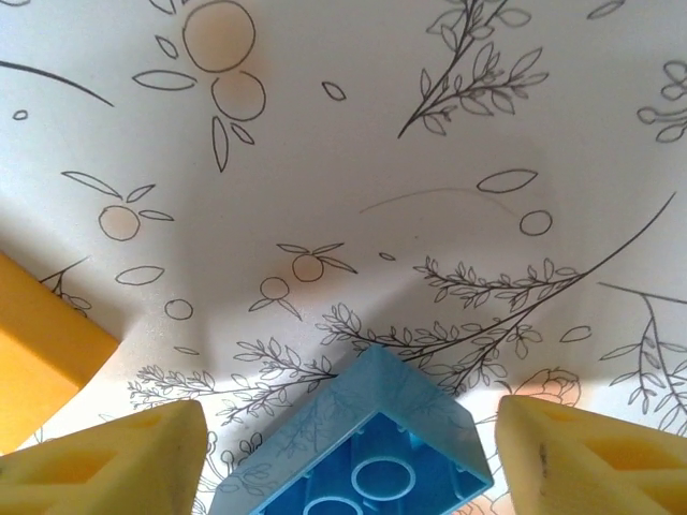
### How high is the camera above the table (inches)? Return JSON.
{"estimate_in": 3}

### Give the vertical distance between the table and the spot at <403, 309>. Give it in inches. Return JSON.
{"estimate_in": 0}

